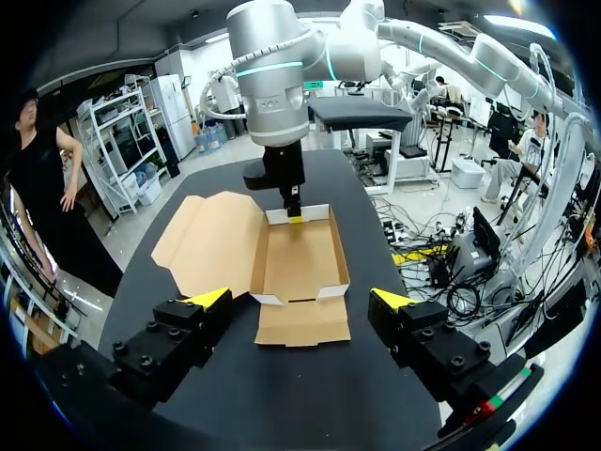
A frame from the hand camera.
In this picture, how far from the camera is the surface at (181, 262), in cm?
27.1 cm
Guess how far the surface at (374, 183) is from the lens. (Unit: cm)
178.1 cm
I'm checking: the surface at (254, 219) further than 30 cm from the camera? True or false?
true
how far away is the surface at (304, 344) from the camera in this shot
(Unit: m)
0.246 m
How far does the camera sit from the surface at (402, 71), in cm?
94.7 cm
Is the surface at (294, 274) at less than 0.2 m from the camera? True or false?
false
